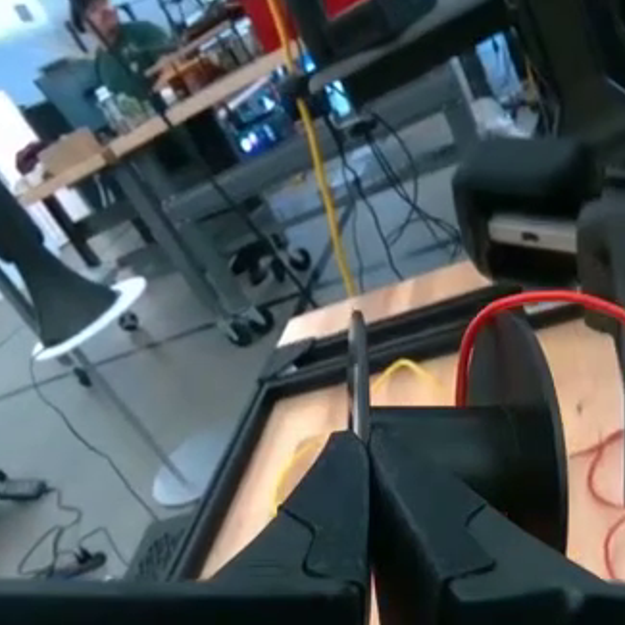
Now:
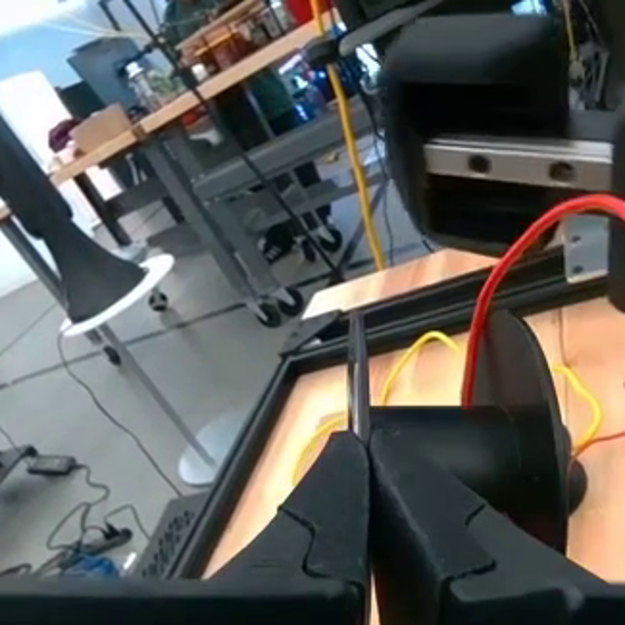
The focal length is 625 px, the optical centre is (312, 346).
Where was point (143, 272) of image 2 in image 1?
[115, 294]
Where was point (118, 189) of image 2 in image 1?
[86, 210]
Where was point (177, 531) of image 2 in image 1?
[159, 554]
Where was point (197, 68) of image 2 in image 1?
[165, 92]
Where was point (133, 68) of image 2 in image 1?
[102, 92]
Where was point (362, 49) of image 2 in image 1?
[331, 86]
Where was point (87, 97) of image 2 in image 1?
[53, 117]
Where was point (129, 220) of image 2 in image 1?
[98, 240]
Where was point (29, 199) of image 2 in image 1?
[1, 224]
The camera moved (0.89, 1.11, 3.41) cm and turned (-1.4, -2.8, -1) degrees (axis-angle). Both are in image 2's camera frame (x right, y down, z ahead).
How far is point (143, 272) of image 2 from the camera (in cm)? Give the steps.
Match in image 1: (115, 294)
Lens distortion: small
Corrected for the turn = (115, 294) rotated by (1.4, 2.8, 1) degrees = (149, 276)
Shift in x = 149 - 143 = 6 px, too small to triangulate
Depth ≈ 184.5 cm
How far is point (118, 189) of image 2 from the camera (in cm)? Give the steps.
Match in image 1: (86, 210)
Lens distortion: small
Corrected for the turn = (86, 210) rotated by (1.4, 2.8, 1) degrees = (121, 193)
Shift in y = 193 - 189 = 4 px, too small to triangulate
Depth ≈ 348.5 cm
